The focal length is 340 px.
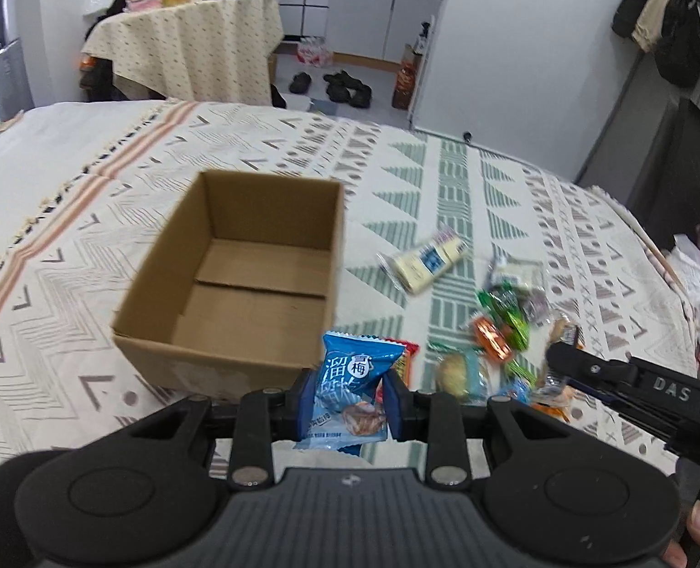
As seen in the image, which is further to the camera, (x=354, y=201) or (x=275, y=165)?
(x=275, y=165)

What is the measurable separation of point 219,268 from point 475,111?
149.7 centimetres

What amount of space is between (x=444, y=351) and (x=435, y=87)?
1.45 meters

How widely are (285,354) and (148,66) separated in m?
0.87

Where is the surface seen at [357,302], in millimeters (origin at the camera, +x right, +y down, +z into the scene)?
(8, 19, 355)

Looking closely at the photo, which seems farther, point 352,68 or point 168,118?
point 352,68

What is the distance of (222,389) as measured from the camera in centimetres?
23.2

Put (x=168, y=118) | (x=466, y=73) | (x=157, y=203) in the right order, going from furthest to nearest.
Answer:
1. (x=466, y=73)
2. (x=168, y=118)
3. (x=157, y=203)

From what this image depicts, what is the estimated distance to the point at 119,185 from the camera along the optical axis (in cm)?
44.7

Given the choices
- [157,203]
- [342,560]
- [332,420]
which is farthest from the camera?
[157,203]

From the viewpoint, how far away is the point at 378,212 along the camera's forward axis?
1.503 feet

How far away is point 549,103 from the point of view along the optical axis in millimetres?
1218

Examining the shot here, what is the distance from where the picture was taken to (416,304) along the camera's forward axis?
14.27 inches

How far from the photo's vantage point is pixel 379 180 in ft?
1.69

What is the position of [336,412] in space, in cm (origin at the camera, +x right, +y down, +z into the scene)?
(-0.5, 5.3, 13.3)

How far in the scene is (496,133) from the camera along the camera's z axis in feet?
4.68

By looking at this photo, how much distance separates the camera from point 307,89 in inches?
72.16

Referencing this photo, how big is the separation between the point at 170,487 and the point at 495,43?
1638 mm

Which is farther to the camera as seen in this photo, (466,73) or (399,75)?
(399,75)

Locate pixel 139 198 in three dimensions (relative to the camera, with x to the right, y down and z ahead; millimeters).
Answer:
(-316, -130, 429)

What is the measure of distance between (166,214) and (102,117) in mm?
524

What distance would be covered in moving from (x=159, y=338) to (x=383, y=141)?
52.1 cm

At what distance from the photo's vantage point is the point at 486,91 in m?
1.28
